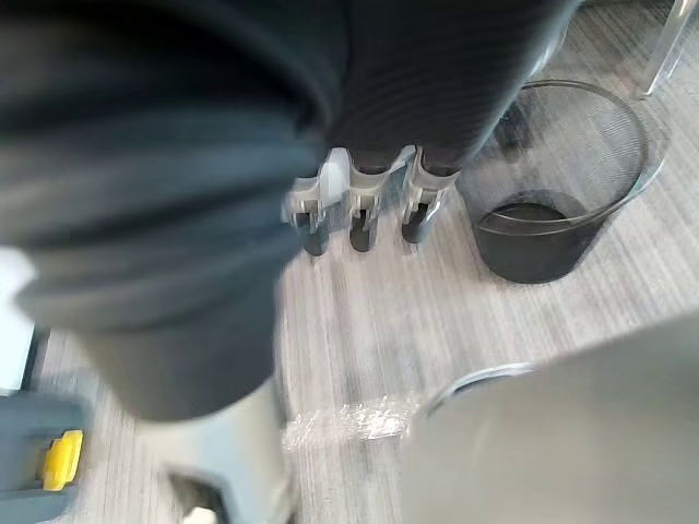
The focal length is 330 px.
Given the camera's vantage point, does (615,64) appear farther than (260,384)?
Yes

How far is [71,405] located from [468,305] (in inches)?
38.03

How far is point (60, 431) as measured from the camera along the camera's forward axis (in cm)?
78.8

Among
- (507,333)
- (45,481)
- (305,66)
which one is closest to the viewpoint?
(305,66)

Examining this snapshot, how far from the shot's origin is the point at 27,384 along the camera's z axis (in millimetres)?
817

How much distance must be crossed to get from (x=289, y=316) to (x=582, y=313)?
56.0 centimetres

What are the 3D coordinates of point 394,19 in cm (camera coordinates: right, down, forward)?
(0.8, -3.6, 4.7)

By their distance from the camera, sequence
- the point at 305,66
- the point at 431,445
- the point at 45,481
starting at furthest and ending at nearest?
the point at 45,481 → the point at 431,445 → the point at 305,66

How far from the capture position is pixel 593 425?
12.4 cm

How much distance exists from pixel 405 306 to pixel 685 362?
0.540 metres

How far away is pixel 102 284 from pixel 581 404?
161 millimetres

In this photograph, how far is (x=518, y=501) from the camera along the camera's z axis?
131 mm

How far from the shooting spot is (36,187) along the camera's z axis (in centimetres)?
4.0

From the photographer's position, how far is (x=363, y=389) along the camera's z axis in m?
0.636

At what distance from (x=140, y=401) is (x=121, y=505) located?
3.300 feet

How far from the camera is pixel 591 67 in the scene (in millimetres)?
641

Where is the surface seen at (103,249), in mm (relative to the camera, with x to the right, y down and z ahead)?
(-33, -4, 45)

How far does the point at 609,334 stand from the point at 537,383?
48.6cm

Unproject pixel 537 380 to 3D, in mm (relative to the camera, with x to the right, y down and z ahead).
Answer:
(87, 46, 145)

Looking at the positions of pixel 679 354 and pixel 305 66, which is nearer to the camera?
pixel 305 66

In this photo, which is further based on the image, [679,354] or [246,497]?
[679,354]

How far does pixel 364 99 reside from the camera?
0.064 meters

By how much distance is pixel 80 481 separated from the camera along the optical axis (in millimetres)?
813
